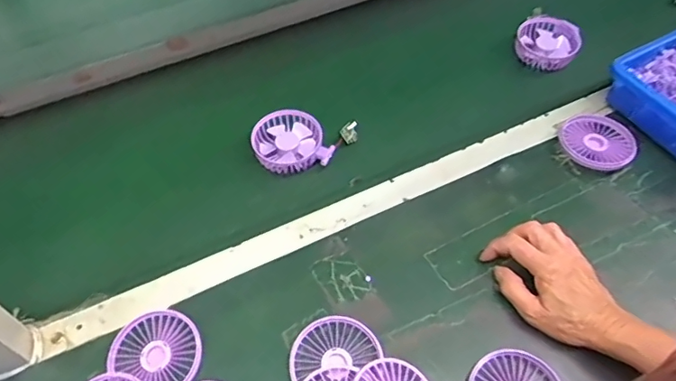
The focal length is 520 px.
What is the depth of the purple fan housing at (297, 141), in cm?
67.8
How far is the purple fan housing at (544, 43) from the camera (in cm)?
79.4
